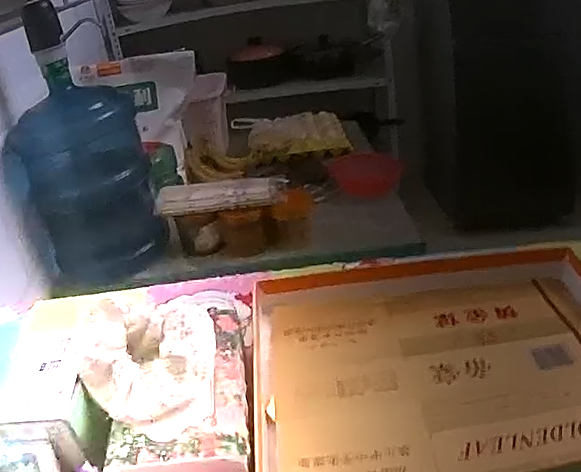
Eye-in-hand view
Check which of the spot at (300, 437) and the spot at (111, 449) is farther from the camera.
the spot at (300, 437)

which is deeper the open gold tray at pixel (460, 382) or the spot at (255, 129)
the spot at (255, 129)

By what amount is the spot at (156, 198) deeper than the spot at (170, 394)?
~85 cm

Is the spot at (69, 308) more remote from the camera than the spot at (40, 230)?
no

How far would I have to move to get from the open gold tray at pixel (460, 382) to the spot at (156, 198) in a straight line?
~90 cm

